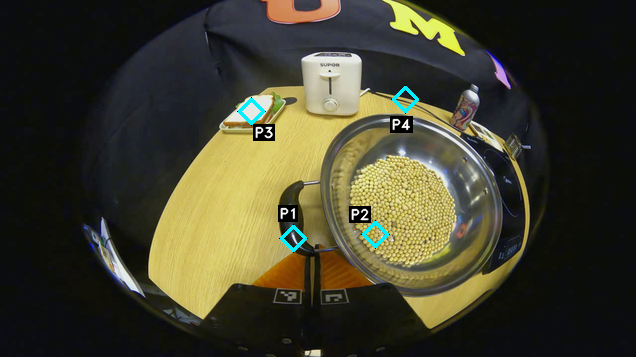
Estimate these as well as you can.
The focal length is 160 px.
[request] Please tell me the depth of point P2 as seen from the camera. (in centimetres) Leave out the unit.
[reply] 18.4
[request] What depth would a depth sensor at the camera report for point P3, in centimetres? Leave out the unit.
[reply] 30.2
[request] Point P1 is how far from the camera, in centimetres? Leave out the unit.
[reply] 12.3
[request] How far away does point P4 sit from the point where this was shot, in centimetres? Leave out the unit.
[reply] 40.9
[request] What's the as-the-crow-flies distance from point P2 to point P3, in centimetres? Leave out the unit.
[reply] 35.9
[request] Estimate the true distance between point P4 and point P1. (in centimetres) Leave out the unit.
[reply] 56.5
